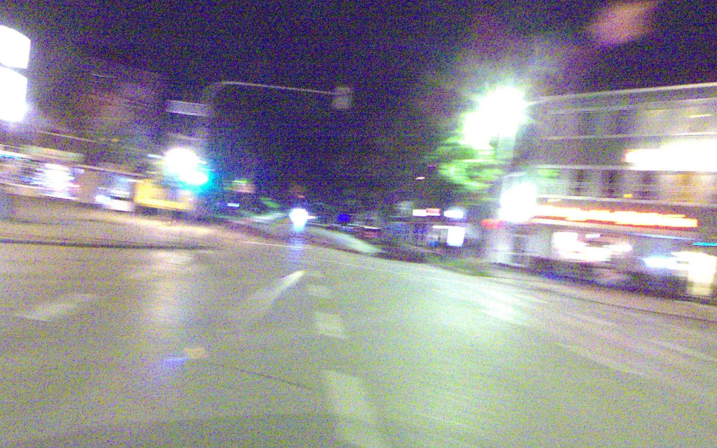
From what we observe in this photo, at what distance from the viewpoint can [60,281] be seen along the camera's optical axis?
705cm

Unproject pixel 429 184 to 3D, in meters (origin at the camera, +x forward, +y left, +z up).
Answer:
(25.56, -3.94, 2.13)

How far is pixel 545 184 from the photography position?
26.9m

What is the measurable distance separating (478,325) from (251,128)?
124ft

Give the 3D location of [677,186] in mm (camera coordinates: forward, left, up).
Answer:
(27060, -18680, 2100)

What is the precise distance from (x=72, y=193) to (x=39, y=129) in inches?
189

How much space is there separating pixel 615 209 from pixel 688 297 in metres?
5.64

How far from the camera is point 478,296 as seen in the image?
47.6 ft

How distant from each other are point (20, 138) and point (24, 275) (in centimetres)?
3035

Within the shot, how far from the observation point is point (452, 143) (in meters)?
24.8

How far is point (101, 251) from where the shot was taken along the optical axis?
11188mm

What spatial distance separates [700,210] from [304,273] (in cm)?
2022

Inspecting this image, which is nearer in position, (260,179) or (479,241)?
(479,241)

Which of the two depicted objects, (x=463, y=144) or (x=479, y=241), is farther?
(x=479, y=241)

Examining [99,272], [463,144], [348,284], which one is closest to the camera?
[99,272]

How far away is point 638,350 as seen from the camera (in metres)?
9.14

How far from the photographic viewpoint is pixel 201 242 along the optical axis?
1833cm

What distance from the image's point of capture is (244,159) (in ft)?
149

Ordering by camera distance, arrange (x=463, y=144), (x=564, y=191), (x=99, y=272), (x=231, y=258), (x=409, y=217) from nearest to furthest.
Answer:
(x=99, y=272)
(x=231, y=258)
(x=463, y=144)
(x=564, y=191)
(x=409, y=217)

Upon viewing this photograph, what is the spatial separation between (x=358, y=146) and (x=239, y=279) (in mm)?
35040

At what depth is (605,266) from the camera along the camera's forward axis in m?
29.9

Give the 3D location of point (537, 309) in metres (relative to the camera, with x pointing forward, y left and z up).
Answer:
(13.47, -5.24, -2.41)

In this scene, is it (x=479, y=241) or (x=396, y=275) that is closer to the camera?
(x=396, y=275)
